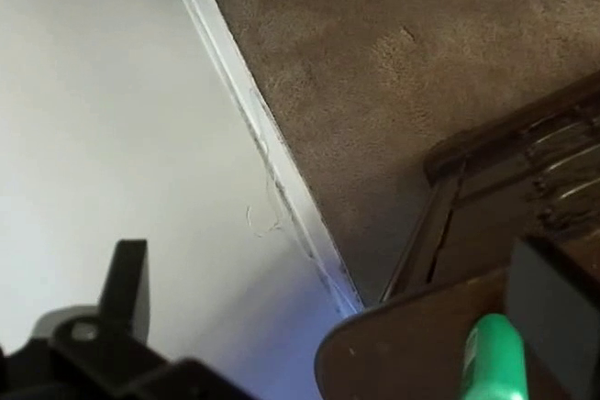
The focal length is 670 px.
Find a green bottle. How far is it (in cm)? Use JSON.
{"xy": [493, 354], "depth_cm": 28.1}
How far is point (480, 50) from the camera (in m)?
1.014
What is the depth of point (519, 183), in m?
0.570
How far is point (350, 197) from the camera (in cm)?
112.5
